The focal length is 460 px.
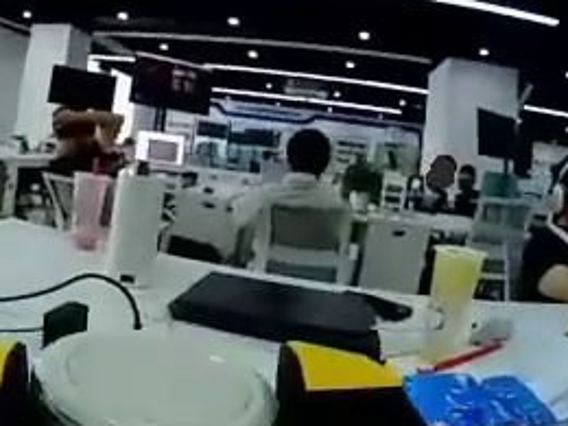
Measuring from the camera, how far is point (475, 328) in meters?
0.813

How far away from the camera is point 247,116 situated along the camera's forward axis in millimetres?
5474

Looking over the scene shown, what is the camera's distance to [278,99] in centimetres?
551.2

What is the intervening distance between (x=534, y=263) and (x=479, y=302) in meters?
0.568

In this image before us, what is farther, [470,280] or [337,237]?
[337,237]

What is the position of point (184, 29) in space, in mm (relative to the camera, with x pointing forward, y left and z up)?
(5268, 1167, 2263)

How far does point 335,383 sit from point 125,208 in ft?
2.606

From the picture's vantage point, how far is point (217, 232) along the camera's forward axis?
9.179ft

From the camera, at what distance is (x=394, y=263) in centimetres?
271.5

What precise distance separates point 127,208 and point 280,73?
496.2 centimetres

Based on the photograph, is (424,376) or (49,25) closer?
(424,376)

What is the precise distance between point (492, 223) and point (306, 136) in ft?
4.481

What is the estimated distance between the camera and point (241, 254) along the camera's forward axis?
277.7 centimetres

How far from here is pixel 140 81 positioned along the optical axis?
2.848 metres

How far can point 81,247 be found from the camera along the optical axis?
1.019 metres

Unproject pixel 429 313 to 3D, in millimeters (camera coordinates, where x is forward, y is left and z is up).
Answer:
(709, -240, -164)

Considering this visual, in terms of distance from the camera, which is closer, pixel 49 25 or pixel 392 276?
pixel 392 276

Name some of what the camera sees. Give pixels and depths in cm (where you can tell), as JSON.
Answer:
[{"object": "cup lid", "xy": [151, 422]}, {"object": "keyboard", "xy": [274, 306], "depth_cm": 77.3}]
